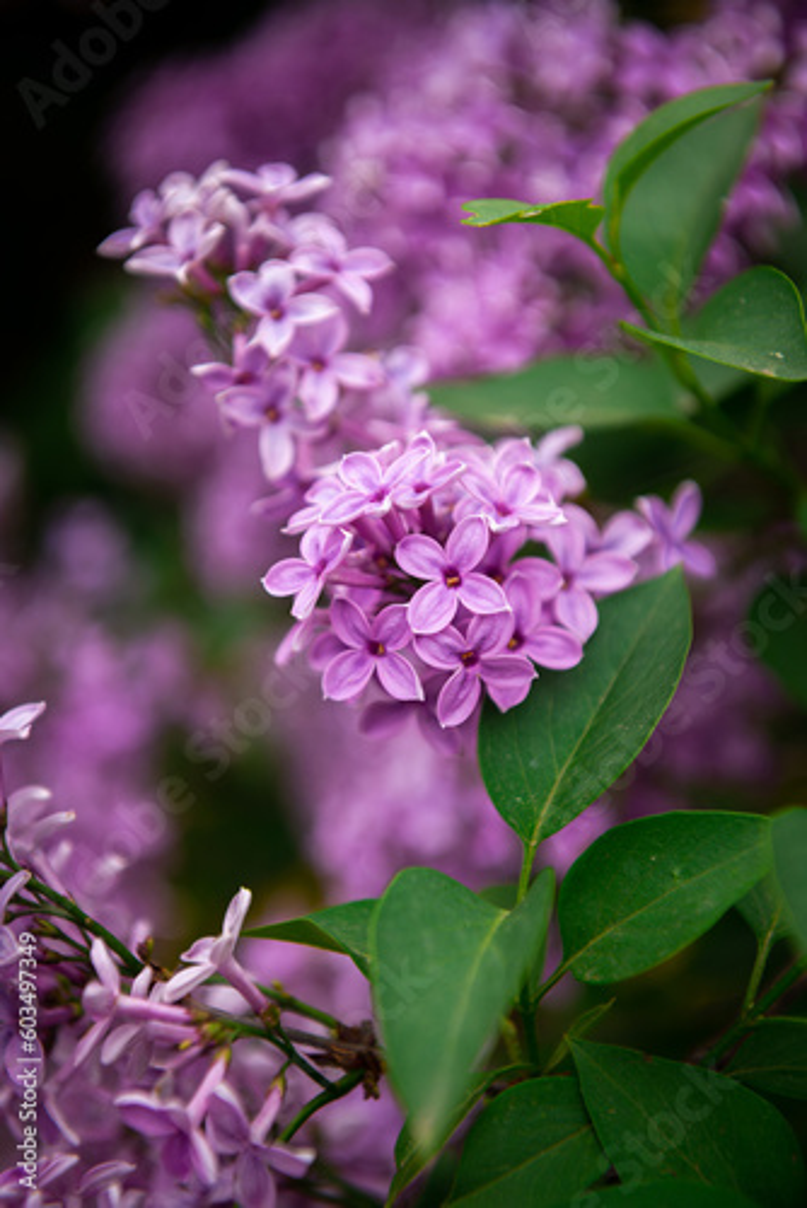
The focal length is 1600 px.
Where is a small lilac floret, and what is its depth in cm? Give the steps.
Location: (585, 571)
Edge pixels: (581, 508), (588, 636)
Size in pixels = √((588 - 581)² + (636 - 508)²) = 128 px
True size ≈ 1.5 cm
Depth = focal length × true size / size in pixels = 1600 × 1.5 / 128 = 18.8 cm
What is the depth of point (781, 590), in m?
0.227
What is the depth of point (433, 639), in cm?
17.4
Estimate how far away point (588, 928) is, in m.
0.168
